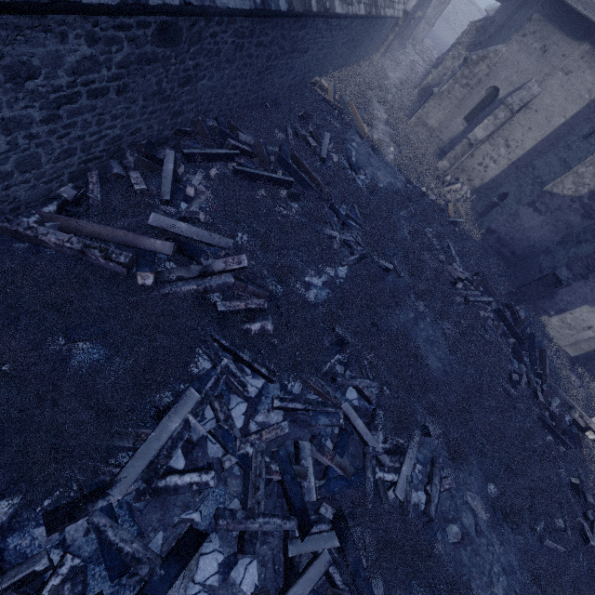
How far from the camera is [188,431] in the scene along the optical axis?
4027 millimetres

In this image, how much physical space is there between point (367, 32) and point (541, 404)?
18.3 meters

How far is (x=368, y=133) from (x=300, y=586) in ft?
48.0

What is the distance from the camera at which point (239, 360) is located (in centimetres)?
500

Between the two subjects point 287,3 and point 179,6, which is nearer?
point 179,6

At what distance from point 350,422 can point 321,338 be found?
1.62 meters

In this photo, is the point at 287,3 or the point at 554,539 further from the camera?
the point at 554,539

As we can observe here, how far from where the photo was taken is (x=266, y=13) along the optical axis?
593cm

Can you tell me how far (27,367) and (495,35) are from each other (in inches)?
1074

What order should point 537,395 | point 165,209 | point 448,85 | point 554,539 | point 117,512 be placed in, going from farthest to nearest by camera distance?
point 448,85
point 537,395
point 554,539
point 165,209
point 117,512

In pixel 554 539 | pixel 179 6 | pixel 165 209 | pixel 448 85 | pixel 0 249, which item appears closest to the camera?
pixel 0 249

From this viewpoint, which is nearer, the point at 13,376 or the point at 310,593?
the point at 13,376

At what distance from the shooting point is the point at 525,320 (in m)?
10.8

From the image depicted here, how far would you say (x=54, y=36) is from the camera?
3.17 meters

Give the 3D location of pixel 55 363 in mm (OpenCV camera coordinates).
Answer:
(-2891, 782, 3551)

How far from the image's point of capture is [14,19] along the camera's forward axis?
2.79 meters

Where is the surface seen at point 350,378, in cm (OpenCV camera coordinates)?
(105, 161, 587)

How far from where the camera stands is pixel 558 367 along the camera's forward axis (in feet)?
35.6

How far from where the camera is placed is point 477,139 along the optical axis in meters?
14.3

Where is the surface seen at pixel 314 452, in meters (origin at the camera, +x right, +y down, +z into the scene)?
(0.28, 2.51, 4.83)

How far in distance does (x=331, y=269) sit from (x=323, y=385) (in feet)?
10.2

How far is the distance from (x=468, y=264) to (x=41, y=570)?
12.9 metres

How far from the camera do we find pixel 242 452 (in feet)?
13.9
